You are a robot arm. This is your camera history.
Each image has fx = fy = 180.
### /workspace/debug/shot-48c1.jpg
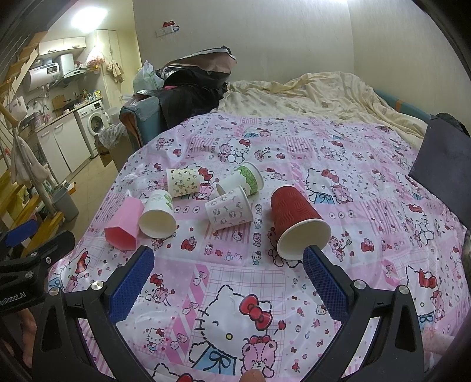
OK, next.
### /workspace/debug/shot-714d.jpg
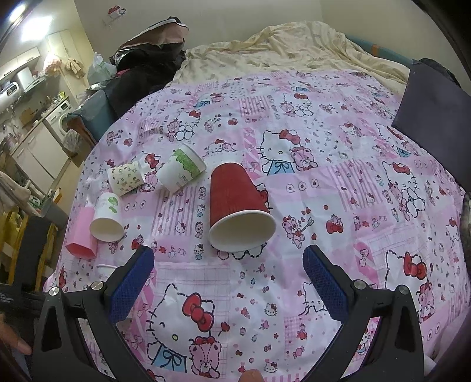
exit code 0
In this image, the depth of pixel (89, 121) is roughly 43.0 centimetres.
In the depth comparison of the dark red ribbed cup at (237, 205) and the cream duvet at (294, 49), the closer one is the dark red ribbed cup.
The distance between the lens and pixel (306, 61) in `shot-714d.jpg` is 75.3 centimetres.
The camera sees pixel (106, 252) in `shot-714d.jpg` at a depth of 28.7 centimetres.
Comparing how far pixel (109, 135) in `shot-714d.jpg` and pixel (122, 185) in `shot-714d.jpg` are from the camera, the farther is pixel (109, 135) in `shot-714d.jpg`.
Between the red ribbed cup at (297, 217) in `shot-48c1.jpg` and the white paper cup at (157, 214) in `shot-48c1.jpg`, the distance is 22.8 centimetres.
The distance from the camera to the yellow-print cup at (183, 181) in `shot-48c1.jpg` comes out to 37.7 centimetres.
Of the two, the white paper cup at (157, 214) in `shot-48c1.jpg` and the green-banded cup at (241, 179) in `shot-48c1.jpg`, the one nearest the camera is the white paper cup.
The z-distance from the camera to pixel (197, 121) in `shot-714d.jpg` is 49.2 centimetres.
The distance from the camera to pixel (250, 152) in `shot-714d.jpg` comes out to 37.2 centimetres.
